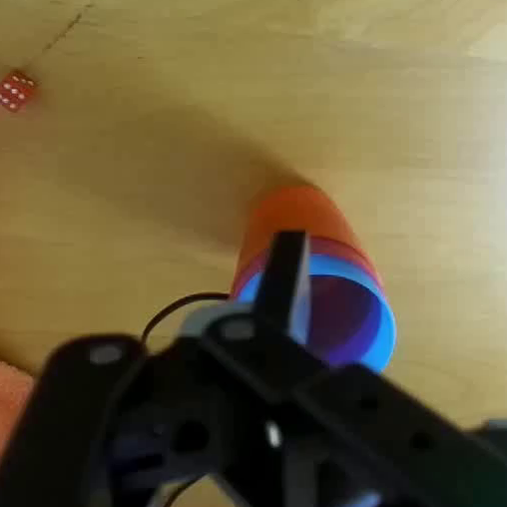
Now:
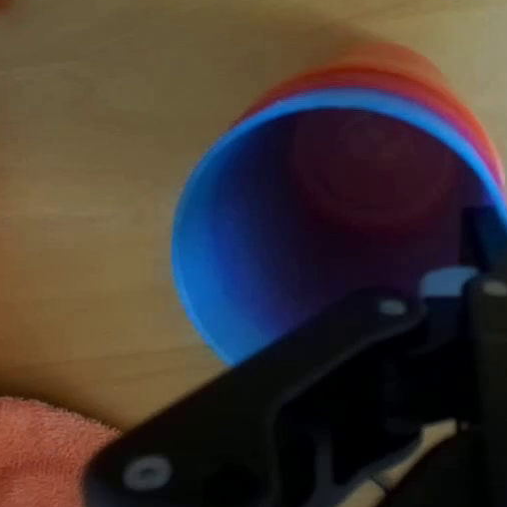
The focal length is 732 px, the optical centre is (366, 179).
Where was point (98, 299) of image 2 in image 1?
[48, 295]
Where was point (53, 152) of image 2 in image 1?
[43, 198]
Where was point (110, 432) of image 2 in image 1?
[34, 382]
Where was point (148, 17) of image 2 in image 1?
[135, 132]
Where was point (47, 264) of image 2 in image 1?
[17, 267]
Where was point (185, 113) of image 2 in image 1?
[143, 193]
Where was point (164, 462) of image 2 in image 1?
on the gripper
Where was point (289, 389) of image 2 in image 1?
on the gripper
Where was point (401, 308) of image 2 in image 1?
on the gripper
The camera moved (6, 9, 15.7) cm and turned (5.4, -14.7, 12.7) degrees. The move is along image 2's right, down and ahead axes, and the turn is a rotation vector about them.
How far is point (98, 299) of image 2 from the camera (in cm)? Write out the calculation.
Same point in image 1: (48, 295)
Lens distortion: small
Corrected for the turn = (48, 295) rotated by (-5.4, 14.7, -12.7) degrees = (285, 401)
Shift in x = 285 - 98 = 187 px
Pixels from centre = 285 - 366 = -81 px
Depth = (focal length * move right - pixels from centre * move ahead) / shift = (732 * 6 - (-81) * 15.7) / 187 = (4392 - (-1271.7)) / 187 = 5663.7 / 187 = 30.3 cm
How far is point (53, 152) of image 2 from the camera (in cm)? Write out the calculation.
Same point in image 1: (43, 198)
Lens distortion: small
Corrected for the turn = (43, 198) rotated by (-5.4, 14.7, -12.7) degrees = (264, 310)
Shift in x = 264 - 53 = 211 px
Pixels from centre = 264 - 366 = -102 px
Depth = (focal length * move right - pixels from centre * move ahead) / shift = (732 * 6 - (-102) * 15.7) / 211 = (4392 - (-1601.4)) / 211 = 5993.4 / 211 = 28.4 cm
